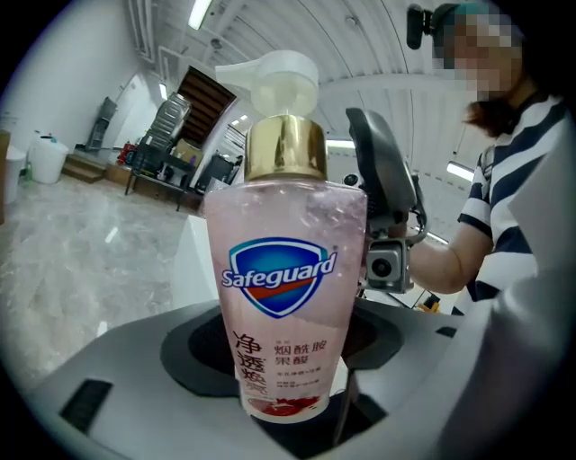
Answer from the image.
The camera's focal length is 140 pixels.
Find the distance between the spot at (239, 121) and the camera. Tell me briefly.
Looks like 2.85 m.
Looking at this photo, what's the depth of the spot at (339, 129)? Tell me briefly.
About 2.20 m.
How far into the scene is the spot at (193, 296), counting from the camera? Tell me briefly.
About 0.45 m from the camera.
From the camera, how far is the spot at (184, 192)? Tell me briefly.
Around 2.28 m.
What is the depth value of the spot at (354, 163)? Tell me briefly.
Its depth is about 2.99 m.
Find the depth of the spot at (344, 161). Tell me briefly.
Estimated at 3.14 m.
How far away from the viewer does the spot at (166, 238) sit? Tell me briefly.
1.21 m, roughly.
